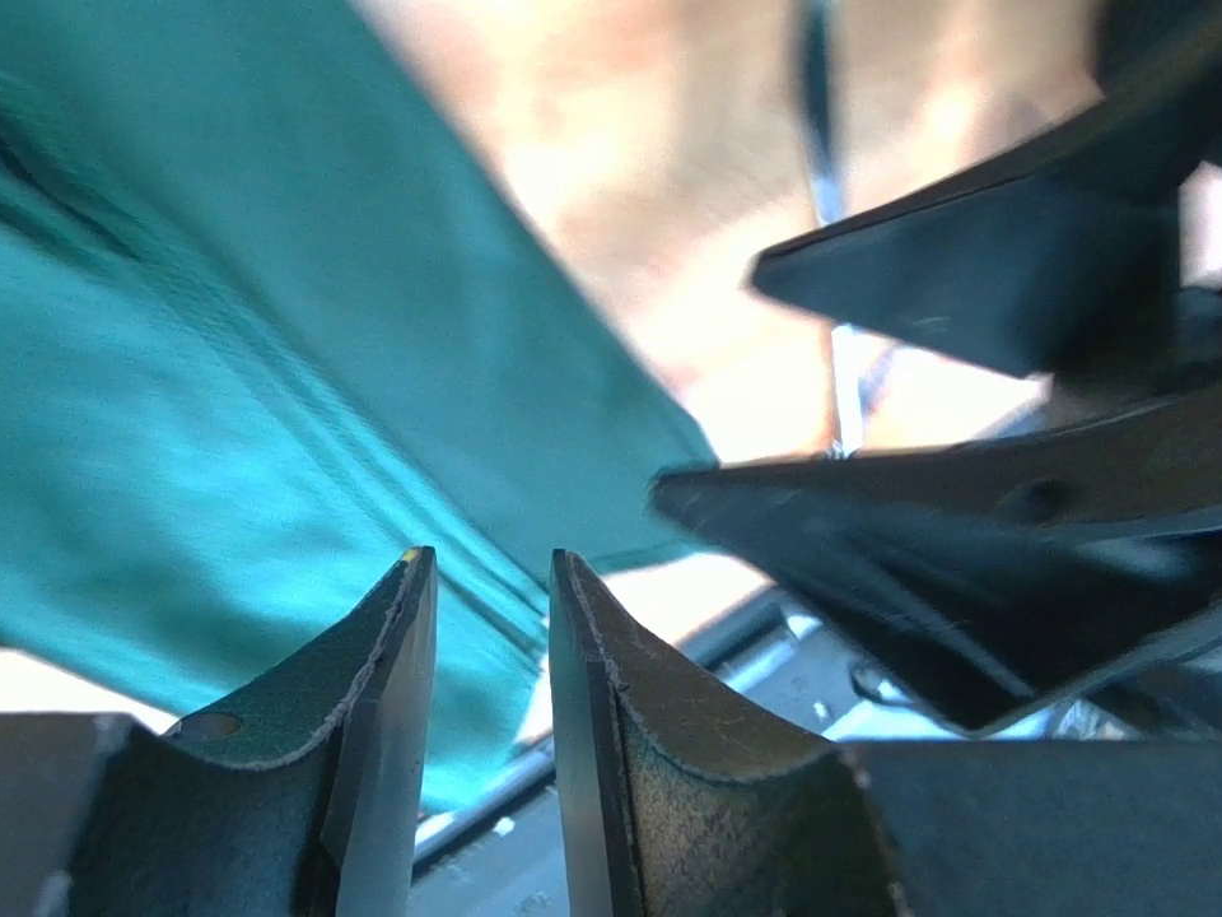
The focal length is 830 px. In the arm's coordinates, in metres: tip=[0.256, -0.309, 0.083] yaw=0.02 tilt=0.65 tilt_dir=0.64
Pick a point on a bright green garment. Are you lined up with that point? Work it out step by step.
Bright green garment: pixel (143, 345)
Where the gripper would land, going straight down: (337, 415)
Offset right in the picture ~ -0.041 m
Offset up in the picture ~ 0.027 m
Picture right, in the arm's axes = (cos(yaw), sin(yaw)) = (cos(0.02), sin(0.02)) = (1.000, 0.020)
Picture up, in the arm's axes = (-sin(yaw), cos(yaw)) = (-0.020, 1.000)
Move = offset right * picture right + offset up * picture up = -0.041 * (1.000, 0.020) + 0.027 * (-0.020, 1.000) = (-0.042, 0.026) m
Goal = tip + move = (0.256, -0.309) + (-0.042, 0.026) = (0.214, -0.283) m
Length of the move = sqrt((-0.042)**2 + 0.026**2) = 0.049 m
Lined up (within 0.02 m)? 0.049 >= 0.02, so no
